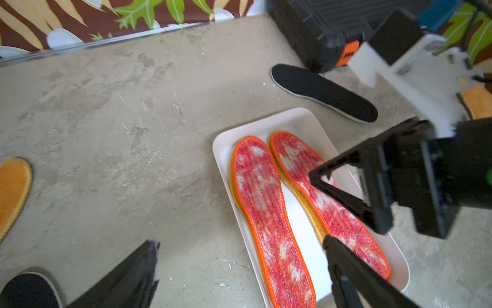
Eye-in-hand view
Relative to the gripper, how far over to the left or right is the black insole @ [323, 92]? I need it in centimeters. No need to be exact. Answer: right: 17cm
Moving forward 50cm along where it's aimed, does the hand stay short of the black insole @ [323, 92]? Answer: no
